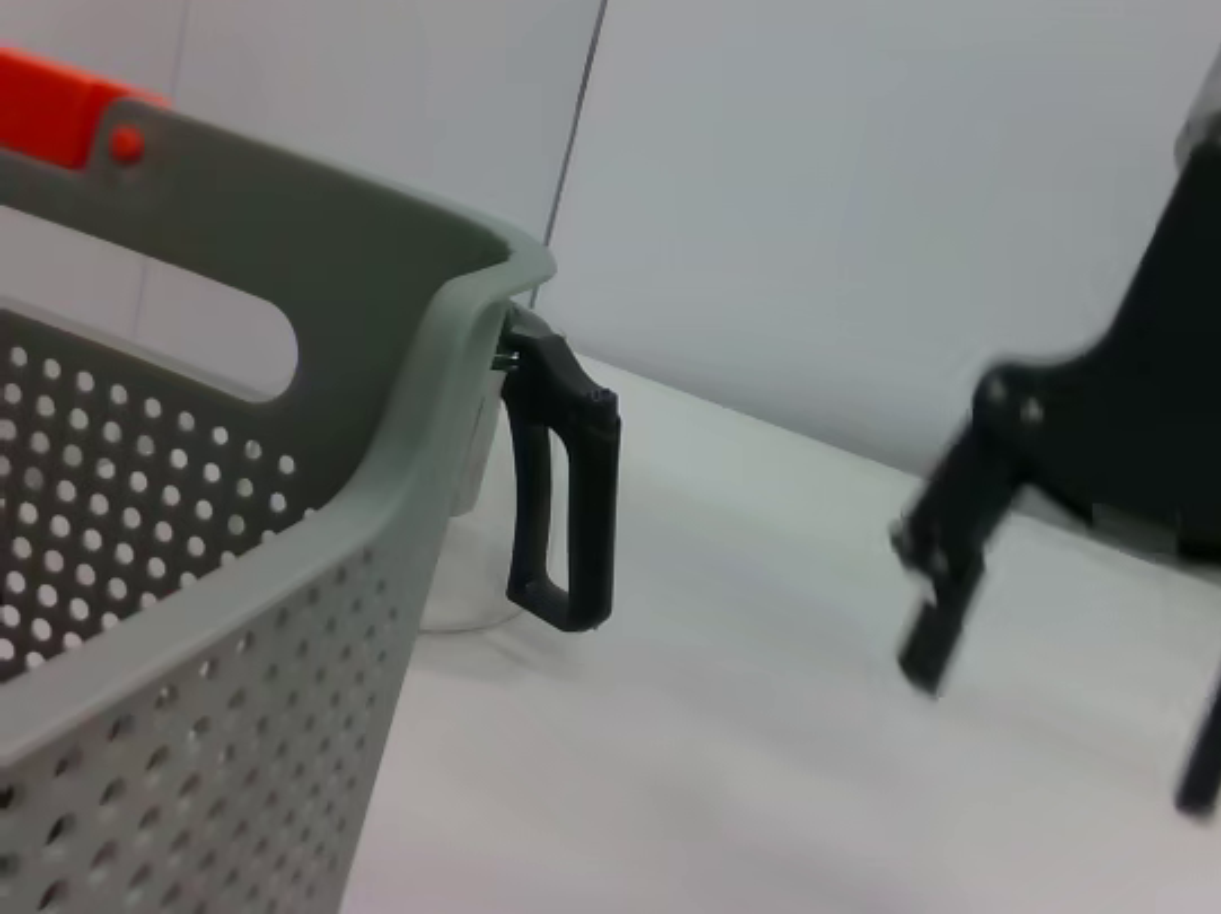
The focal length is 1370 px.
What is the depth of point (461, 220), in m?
0.309
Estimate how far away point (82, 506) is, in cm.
35.7
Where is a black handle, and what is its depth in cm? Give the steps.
Pixel: (549, 396)
Edges: (559, 338), (567, 631)
Size in pixels = sqrt((567 - 559)**2 + (631 - 338)**2) = 293 px
True size ~ 10.8 cm
Depth = focal length * true size / size in pixels = 1370 * 10.8 / 293 = 50.5 cm
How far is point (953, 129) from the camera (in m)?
0.843
